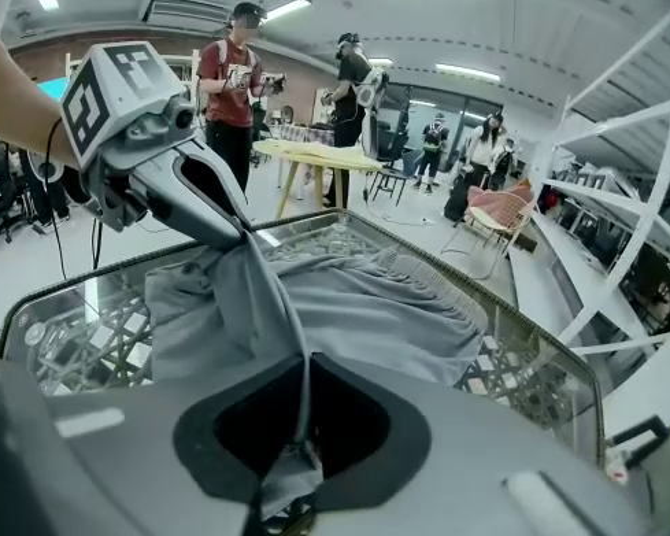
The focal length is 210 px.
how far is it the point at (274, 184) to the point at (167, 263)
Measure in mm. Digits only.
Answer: 2814
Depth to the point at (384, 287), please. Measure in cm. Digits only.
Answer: 23.9
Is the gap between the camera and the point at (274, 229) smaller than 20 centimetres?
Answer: No.
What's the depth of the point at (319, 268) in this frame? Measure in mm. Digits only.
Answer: 263
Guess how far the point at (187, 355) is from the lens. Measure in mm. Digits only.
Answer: 137
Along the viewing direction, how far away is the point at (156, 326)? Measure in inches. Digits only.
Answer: 5.6
